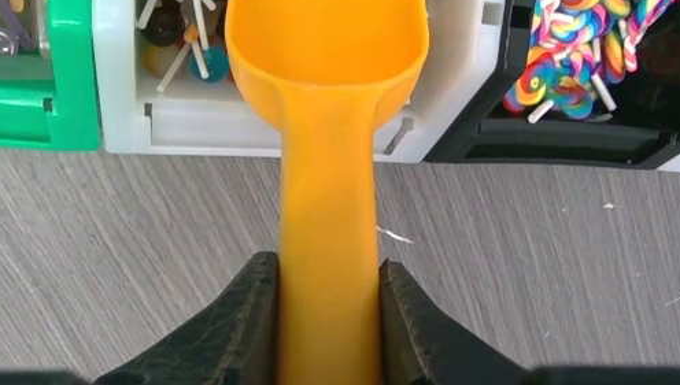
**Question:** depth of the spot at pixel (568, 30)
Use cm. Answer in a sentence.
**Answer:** The distance from the camera to the spot at pixel (568, 30) is 24.0 centimeters.

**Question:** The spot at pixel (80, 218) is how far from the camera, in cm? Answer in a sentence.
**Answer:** The range from the camera to the spot at pixel (80, 218) is 23.8 centimeters.

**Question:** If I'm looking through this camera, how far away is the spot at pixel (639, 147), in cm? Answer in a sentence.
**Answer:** In this image, the depth of the spot at pixel (639, 147) is roughly 26.2 centimeters.

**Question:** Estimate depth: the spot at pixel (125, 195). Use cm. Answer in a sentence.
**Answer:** The picture puts the spot at pixel (125, 195) at a depth of 24.1 centimeters.

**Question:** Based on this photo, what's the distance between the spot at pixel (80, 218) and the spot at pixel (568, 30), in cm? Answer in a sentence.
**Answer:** The straight-line distance between the spot at pixel (80, 218) and the spot at pixel (568, 30) is 21.1 centimeters.

